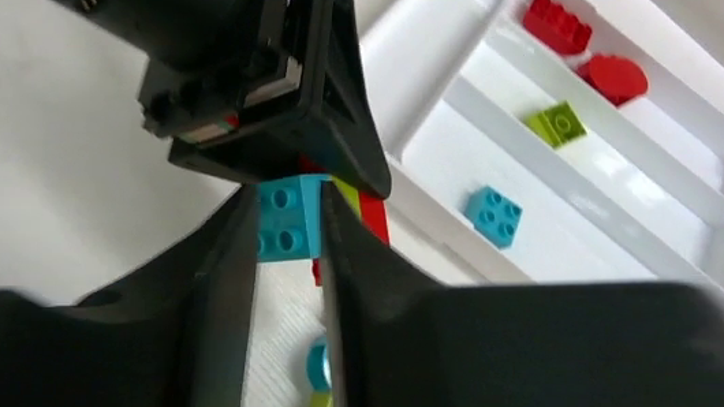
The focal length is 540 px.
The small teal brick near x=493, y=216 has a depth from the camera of 0.367 metres.
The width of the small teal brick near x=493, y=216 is 0.037 metres.
